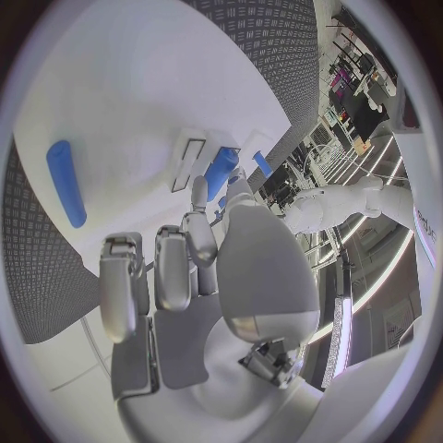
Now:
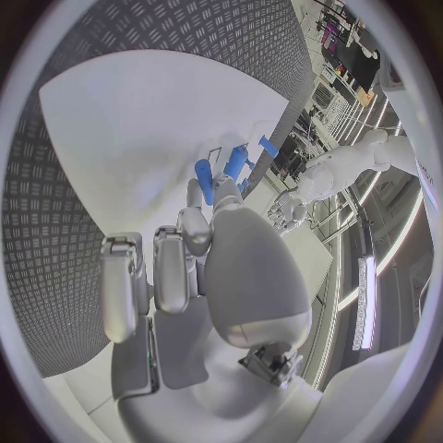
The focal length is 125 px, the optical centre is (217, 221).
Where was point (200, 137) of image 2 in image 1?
[181, 118]
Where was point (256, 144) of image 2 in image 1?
[249, 157]
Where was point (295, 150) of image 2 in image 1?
[286, 181]
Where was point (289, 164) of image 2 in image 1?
[278, 193]
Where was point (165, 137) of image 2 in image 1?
[130, 99]
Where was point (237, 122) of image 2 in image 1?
[233, 120]
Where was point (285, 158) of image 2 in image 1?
[275, 186]
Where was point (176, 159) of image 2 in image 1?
[143, 135]
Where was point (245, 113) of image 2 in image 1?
[243, 112]
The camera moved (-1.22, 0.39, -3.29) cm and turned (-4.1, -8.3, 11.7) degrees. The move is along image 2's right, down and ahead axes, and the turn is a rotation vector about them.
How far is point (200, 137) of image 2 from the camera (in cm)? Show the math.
Match in image 1: (181, 118)
Lens distortion: too large to triangulate
Depth by eye ≈ 11.3 cm
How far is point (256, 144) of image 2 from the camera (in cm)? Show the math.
Match in image 1: (249, 157)
Lens distortion: too large to triangulate
Depth by eye ≈ 24.2 cm
